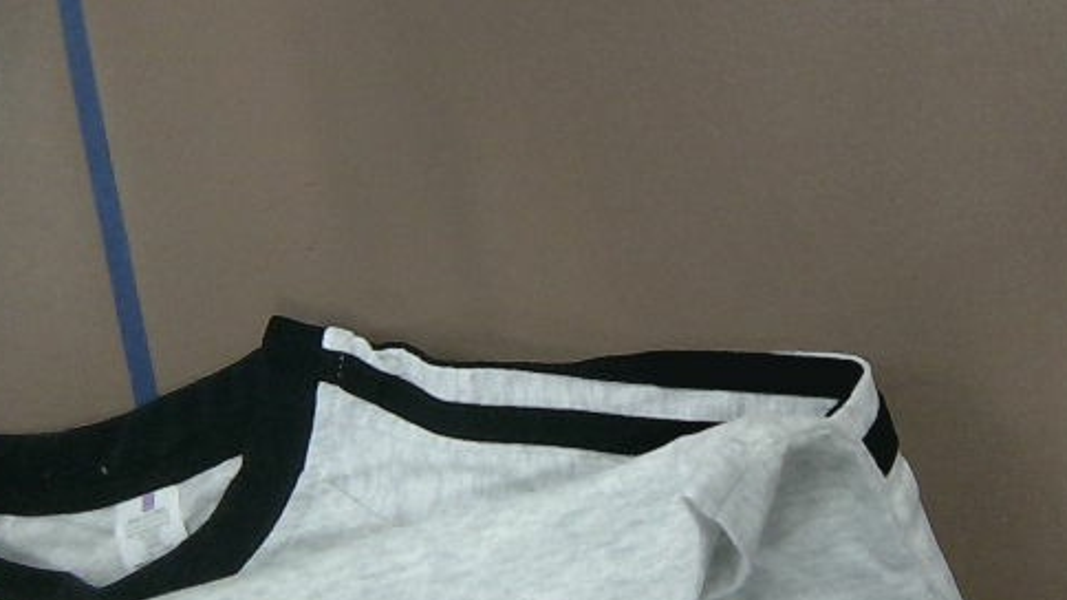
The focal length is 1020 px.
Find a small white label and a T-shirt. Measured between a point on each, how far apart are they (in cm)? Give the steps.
Small white label: at (148, 521), depth ≈ 34.2 cm
T-shirt: at (353, 572), depth ≈ 32.0 cm
Difference in the image plane ≈ 7.7 cm
Depth difference = 34.2 - 32.0 = 2.2 cm
Total distance = √(difference in the image plane² + depth difference²) = √(7.7² + 2.2²) = 8.0 cm
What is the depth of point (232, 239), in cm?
33.8
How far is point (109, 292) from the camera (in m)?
0.350
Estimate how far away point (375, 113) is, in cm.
32.5
